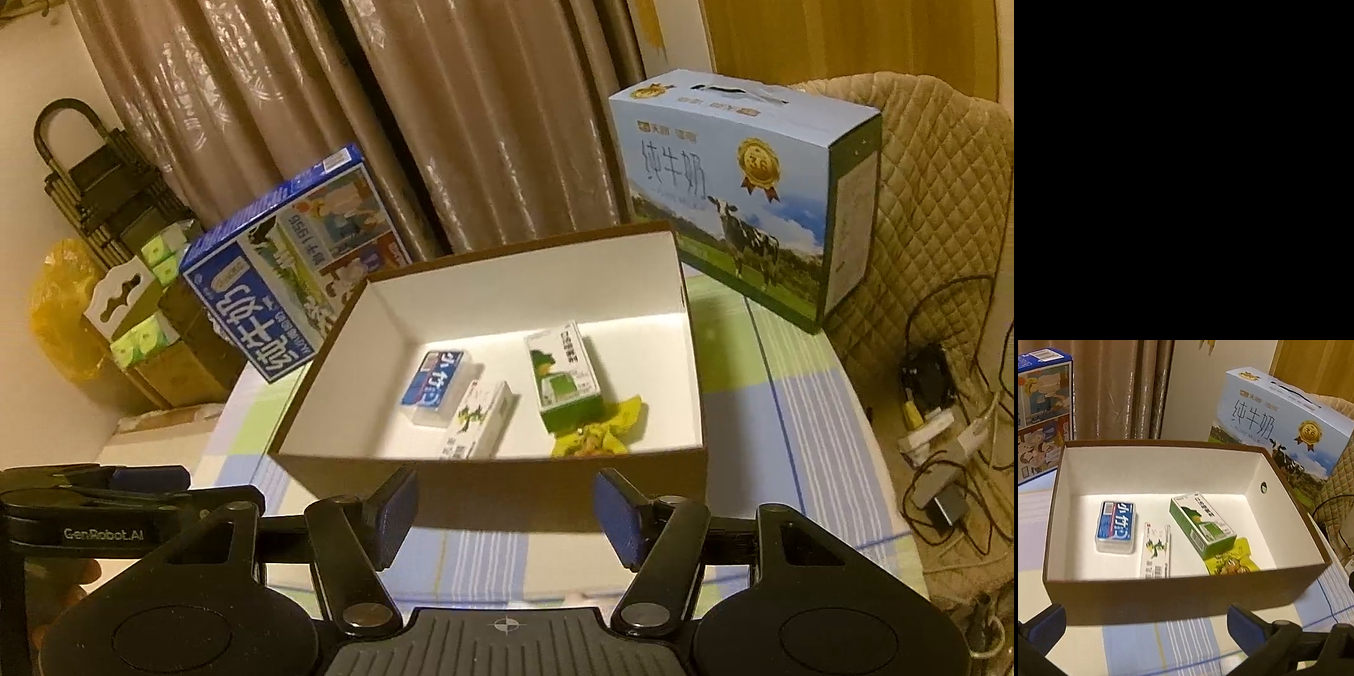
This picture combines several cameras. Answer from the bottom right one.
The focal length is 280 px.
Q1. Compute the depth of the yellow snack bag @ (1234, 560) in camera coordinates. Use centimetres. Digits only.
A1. 41.6

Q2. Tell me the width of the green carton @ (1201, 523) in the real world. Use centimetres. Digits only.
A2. 6.4

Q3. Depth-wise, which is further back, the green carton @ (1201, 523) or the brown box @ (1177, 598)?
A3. green carton

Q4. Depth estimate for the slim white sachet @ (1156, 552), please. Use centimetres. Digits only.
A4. 40.1

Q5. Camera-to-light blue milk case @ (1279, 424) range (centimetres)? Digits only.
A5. 46.4

